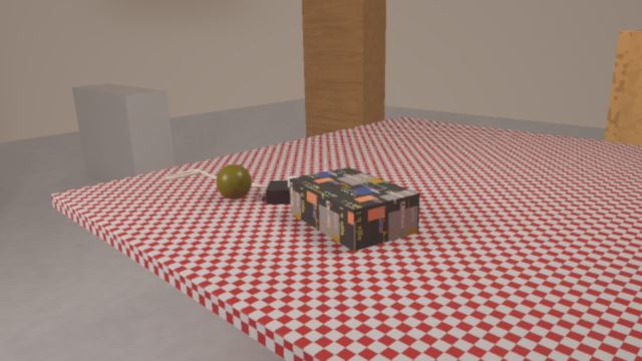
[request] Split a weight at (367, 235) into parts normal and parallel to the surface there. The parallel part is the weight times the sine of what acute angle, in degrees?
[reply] 90
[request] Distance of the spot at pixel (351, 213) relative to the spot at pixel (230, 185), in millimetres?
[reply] 298
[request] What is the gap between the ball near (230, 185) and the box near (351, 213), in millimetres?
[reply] 110
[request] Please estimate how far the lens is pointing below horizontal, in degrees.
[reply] 17
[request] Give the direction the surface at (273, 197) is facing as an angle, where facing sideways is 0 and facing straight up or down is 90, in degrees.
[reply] 0
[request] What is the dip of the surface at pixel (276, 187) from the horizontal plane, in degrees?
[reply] 2
